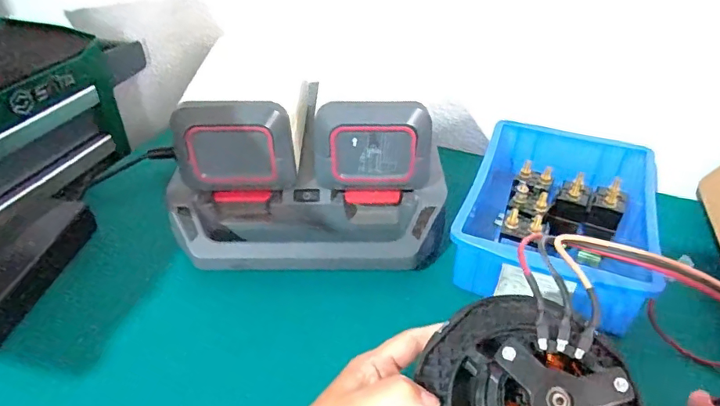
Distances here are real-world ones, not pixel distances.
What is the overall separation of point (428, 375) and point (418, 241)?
19.6cm

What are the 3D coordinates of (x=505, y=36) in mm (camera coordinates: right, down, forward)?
(386, -442, 1298)

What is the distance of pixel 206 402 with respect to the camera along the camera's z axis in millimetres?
557

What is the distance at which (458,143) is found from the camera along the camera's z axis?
695 millimetres

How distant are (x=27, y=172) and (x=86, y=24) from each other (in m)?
0.361

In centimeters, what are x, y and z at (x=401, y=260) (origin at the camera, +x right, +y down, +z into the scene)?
(4.1, 5.8, 49.0)

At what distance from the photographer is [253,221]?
526 millimetres

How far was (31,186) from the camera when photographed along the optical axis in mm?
632

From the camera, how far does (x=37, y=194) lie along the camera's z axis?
64.3 cm

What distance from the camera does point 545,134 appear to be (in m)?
0.589

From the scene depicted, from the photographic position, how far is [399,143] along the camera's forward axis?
0.451m

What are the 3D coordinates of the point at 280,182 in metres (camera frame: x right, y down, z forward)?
(-0.078, -0.020, 0.478)

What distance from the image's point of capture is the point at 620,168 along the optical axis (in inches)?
22.49

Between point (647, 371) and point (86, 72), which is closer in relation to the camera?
point (647, 371)

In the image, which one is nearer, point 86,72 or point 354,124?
point 354,124

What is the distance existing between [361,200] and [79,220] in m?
0.315

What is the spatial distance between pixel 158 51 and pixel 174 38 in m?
0.033

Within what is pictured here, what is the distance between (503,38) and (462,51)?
11.8 cm

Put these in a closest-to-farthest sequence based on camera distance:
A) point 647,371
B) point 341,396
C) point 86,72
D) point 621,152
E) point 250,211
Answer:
point 341,396, point 647,371, point 250,211, point 621,152, point 86,72

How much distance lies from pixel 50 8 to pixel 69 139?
610 millimetres

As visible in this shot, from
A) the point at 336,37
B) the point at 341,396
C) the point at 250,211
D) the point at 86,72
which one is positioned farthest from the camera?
the point at 336,37

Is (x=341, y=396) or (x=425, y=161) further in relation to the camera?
(x=425, y=161)

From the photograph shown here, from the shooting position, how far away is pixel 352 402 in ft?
0.899
